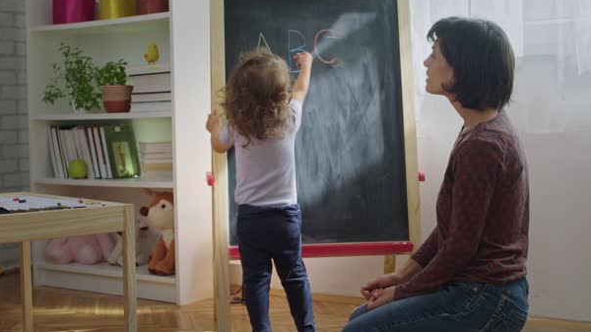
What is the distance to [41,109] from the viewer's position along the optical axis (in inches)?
172

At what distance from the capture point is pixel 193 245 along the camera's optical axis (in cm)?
386

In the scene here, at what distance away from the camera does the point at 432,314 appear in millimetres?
2229

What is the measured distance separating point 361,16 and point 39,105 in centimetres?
203

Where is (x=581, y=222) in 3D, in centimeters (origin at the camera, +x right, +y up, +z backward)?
(119, -23, -326)

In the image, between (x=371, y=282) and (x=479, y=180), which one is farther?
(x=371, y=282)

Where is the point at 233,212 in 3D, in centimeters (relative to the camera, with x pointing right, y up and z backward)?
(-24, -18, -311)

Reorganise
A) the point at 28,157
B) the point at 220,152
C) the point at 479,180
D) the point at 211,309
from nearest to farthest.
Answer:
the point at 479,180, the point at 220,152, the point at 211,309, the point at 28,157

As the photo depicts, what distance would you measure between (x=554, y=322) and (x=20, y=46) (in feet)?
11.1

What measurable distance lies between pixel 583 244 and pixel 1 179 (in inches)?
127

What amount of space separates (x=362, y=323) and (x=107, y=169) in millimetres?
2237

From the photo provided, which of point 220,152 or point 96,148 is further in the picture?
point 96,148

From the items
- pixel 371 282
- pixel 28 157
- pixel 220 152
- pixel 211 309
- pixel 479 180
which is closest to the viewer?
pixel 479 180

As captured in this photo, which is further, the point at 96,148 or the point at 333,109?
the point at 96,148

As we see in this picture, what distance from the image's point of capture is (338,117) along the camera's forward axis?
3.18 m

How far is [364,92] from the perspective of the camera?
126 inches

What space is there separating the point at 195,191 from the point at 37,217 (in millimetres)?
1404

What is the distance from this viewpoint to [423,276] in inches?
89.4

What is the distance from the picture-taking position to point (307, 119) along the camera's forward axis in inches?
125

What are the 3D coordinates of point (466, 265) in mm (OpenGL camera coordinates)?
(483, -281, -2224)

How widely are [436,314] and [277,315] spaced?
1.44 meters

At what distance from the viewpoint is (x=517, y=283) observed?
2.23m

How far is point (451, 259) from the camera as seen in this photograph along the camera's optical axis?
2188 mm
